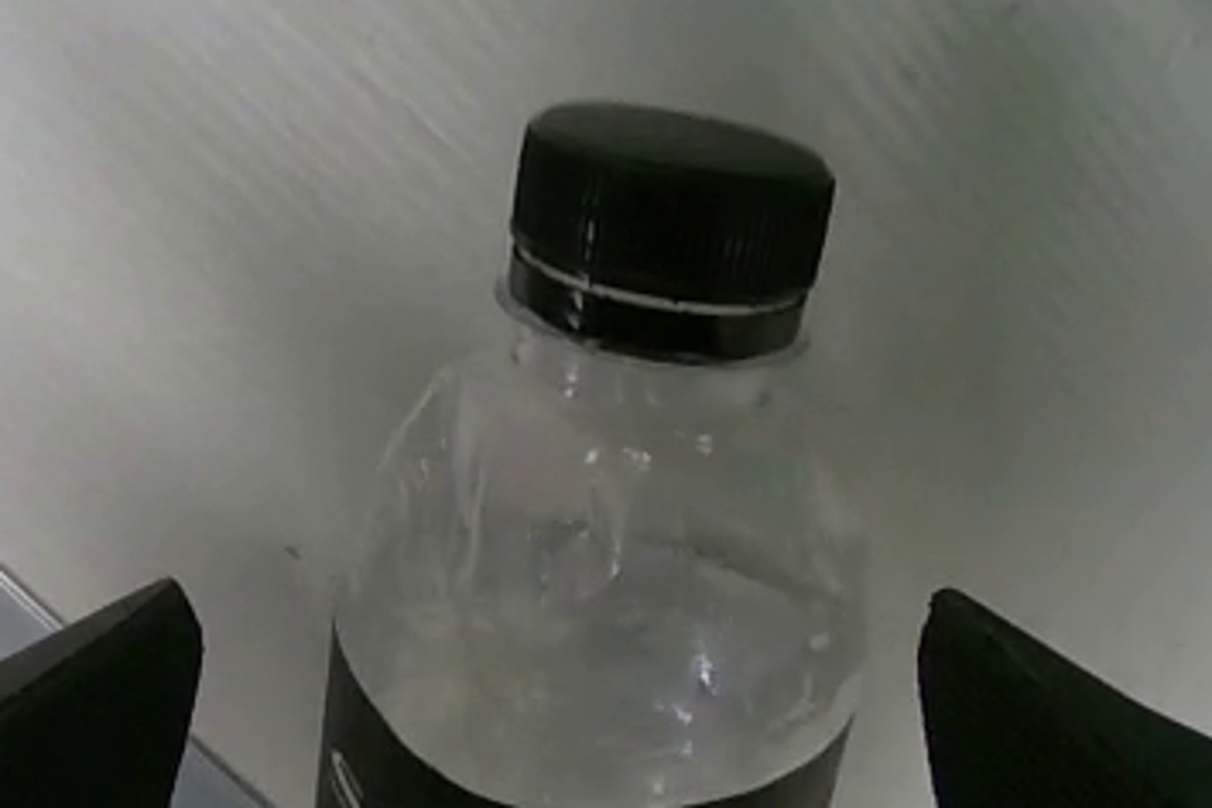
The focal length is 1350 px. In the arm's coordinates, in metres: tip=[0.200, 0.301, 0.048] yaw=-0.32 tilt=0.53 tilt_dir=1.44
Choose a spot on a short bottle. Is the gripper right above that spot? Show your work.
Short bottle: pixel (604, 597)
Going straight down, the gripper lands at: (553, 621)
Offset right in the picture ≈ 0.007 m
Offset up in the picture ≈ 0.007 m
Picture right, in the arm's axes = (cos(yaw), sin(yaw)) = (cos(-0.32), sin(-0.32)) = (0.949, -0.315)
Picture up, in the arm's axes = (-sin(yaw), cos(yaw)) = (0.315, 0.949)
Move = offset right × picture right + offset up × picture up = 0.007 × (0.949, -0.315) + 0.007 × (0.315, 0.949) = (0.009, 0.004) m
New position = tip + move = (0.200, 0.301) + (0.009, 0.004) = (0.209, 0.305) m
Distance to move = √(0.009² + 0.004²) = 0.010 m
Lined up (within 0.02 m)? 0.010 < 0.02, so yes
